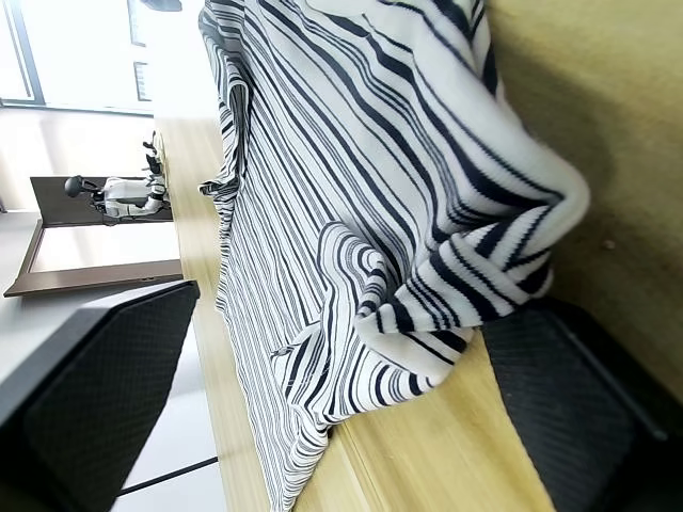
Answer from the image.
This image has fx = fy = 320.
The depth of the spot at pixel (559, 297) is 6.6 cm.
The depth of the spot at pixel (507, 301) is 6.2 cm.
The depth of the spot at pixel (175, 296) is 8.3 cm.
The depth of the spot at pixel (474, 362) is 9.9 cm.
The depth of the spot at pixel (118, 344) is 6.3 cm.
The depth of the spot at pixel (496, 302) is 6.3 cm.
